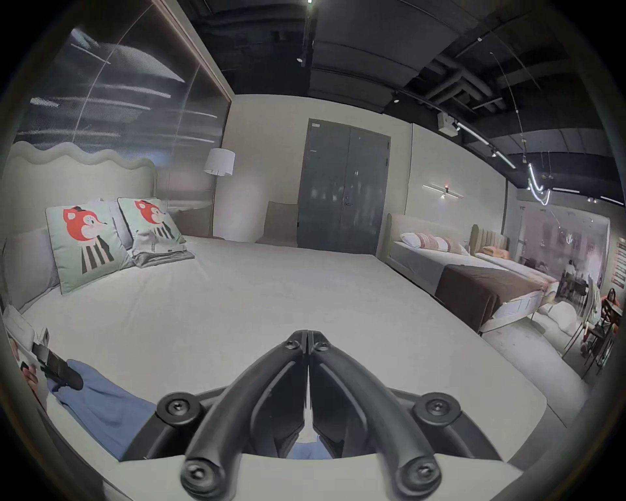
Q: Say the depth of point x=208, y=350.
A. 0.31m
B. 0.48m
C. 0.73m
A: A
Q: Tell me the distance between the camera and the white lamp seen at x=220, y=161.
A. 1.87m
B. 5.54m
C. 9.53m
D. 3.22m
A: A
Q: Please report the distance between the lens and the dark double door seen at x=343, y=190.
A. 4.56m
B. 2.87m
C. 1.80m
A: B
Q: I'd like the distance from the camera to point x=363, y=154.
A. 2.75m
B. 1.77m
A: A
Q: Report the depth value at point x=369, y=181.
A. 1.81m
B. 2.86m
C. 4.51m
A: B
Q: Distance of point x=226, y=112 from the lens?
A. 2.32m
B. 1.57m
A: A
